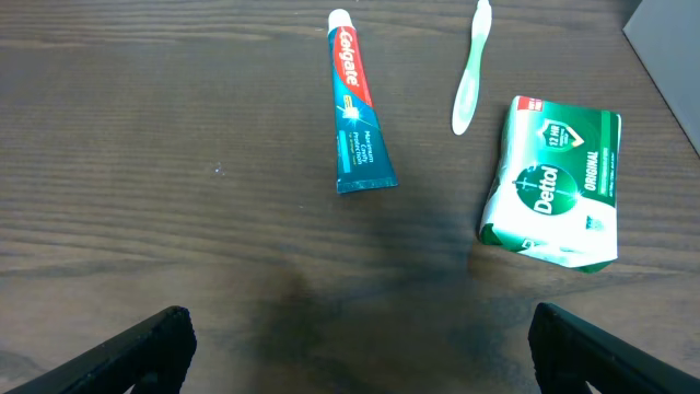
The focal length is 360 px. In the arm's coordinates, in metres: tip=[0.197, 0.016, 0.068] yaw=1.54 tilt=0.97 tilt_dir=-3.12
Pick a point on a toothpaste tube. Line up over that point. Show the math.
Toothpaste tube: pixel (365, 171)
Going straight down, the gripper lands at: (361, 354)
Offset right in the picture ≈ 0.003 m
Offset up in the picture ≈ 0.095 m
Picture right, in the arm's axes = (cos(yaw), sin(yaw)) = (cos(1.54), sin(1.54)) = (0.031, 1.000)
Picture up, in the arm's axes = (-sin(yaw), cos(yaw)) = (-1.000, 0.031)
Move = offset right * picture right + offset up * picture up = 0.003 * (0.031, 1.000) + 0.095 * (-1.000, 0.031) = (-0.095, 0.006) m
Goal = tip + move = (0.197, 0.016) + (-0.095, 0.006) = (0.102, 0.022) m
Length of the move = sqrt((-0.095)^2 + 0.006^2) = 0.095 m
Lined up before moving (within 0.02 m)? 0.095 >= 0.02, so no
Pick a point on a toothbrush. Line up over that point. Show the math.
Toothbrush: pixel (467, 92)
Going straight down, the gripper lands at: (361, 354)
Offset right in the picture ≈ 0.069 m
Offset up in the picture ≈ 0.154 m
Picture right, in the arm's axes = (cos(yaw), sin(yaw)) = (cos(1.54), sin(1.54)) = (0.031, 1.000)
Picture up, in the arm's axes = (-sin(yaw), cos(yaw)) = (-1.000, 0.031)
Move = offset right * picture right + offset up * picture up = 0.069 * (0.031, 1.000) + 0.154 * (-1.000, 0.031) = (-0.152, 0.074) m
Goal = tip + move = (0.197, 0.016) + (-0.152, 0.074) = (0.045, 0.090) m
Length of the move = sqrt((-0.152)^2 + 0.074^2) = 0.169 m
Lined up before moving (within 0.02 m)? 0.169 >= 0.02, so no
